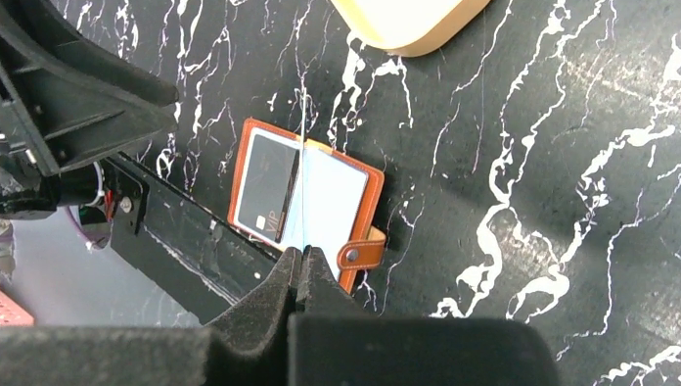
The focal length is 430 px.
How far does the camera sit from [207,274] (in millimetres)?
447

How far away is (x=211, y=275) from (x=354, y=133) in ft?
0.746

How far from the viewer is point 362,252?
0.290 meters

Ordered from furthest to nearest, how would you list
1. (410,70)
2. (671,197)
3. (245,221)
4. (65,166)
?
(245,221), (410,70), (65,166), (671,197)

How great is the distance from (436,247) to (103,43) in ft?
1.567

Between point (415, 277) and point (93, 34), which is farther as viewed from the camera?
point (93, 34)

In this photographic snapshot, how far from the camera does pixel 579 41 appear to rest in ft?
0.829

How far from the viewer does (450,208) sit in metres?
0.300

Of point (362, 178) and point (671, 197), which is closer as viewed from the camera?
point (671, 197)

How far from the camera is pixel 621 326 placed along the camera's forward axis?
0.251 m

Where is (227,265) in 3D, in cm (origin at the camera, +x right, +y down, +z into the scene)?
(-11.7, 7.5, 43.1)

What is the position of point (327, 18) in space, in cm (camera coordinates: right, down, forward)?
(-1.1, -13.9, 34.2)

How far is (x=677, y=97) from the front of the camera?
231 millimetres

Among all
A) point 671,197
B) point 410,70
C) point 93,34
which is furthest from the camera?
point 93,34

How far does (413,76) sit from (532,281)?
0.161m

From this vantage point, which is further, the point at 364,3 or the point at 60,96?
the point at 364,3

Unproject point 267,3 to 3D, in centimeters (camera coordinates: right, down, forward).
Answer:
(-6.4, -16.6, 37.3)

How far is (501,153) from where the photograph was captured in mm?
280

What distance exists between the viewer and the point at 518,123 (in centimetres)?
27.3

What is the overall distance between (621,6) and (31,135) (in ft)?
1.130

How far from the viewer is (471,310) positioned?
0.976 feet

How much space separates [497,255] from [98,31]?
53.0 centimetres

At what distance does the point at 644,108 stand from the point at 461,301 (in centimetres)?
16.0
